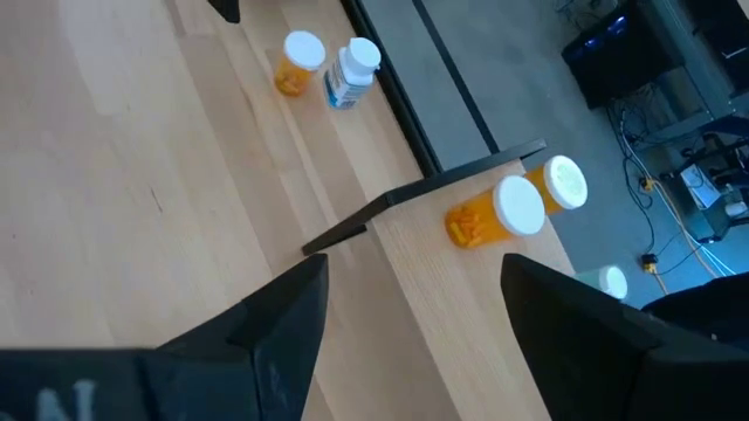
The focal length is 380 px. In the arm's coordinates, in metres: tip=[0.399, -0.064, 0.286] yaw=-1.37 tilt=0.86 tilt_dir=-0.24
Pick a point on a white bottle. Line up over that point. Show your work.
White bottle: pixel (349, 76)
Where the gripper would land: (246, 337)
Error right in the image ≈ 0.066 m
Error up in the image ≈ 0.286 m
Image right, in the arm's axes = (cos(yaw), sin(yaw)) = (cos(-1.37), sin(-1.37)) = (0.199, -0.980)
Image up, in the arm's axes = (-sin(yaw), cos(yaw)) = (0.980, 0.199)
Move = error right * image right + error up * image up = 0.066 * (0.199, -0.980) + 0.286 * (0.980, 0.199) = (0.293, -0.008) m
Goal = tip + move = (0.399, -0.064) + (0.293, -0.008) = (0.692, -0.072) m
Distance to move = sqrt(0.293^2 + (-0.008)^2) = 0.293 m
Lined up before moving (within 0.02 m)? 0.293 >= 0.02, so no
